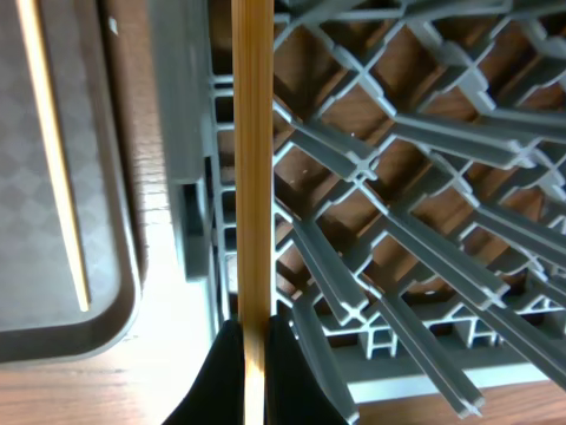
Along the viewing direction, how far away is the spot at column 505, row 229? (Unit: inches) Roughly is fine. Approx. 8 in.
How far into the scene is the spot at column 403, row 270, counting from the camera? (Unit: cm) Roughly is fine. Approx. 25 cm.
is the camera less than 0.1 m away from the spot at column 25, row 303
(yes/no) No.
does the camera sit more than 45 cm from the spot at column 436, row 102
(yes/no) No.
